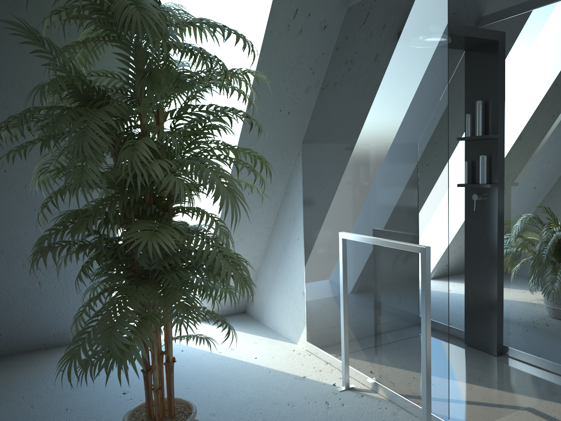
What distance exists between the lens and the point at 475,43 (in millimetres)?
2925

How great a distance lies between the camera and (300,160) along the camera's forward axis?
3143 mm

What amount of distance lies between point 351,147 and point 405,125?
43 cm

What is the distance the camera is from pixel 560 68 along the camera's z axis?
2621 millimetres

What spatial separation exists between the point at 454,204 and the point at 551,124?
84 centimetres

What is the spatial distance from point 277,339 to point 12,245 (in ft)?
5.91

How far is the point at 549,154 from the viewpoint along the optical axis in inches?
107

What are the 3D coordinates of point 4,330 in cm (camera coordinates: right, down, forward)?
(-179, 77, 315)

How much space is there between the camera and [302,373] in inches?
113

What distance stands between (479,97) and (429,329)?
1648mm

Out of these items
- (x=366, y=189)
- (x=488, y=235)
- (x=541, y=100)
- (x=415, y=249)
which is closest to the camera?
(x=415, y=249)

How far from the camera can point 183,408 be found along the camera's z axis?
1.98 metres

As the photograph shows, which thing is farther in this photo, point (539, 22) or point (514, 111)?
point (514, 111)

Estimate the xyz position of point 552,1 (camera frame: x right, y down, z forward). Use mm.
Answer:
(1474, -1129, 2632)

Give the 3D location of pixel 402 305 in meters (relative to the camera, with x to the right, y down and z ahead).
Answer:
(0.60, 0.46, 2.37)

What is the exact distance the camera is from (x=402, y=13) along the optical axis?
2240mm

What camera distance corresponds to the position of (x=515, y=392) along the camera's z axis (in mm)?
2557

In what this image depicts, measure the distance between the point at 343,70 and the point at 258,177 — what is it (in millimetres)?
891

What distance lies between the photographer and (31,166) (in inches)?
97.5

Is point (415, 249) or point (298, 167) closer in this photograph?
point (415, 249)

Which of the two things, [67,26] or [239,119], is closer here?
[67,26]

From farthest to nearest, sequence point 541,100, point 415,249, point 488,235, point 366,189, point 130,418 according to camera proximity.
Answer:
point 488,235 → point 541,100 → point 366,189 → point 415,249 → point 130,418

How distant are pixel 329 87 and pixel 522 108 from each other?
1136 millimetres
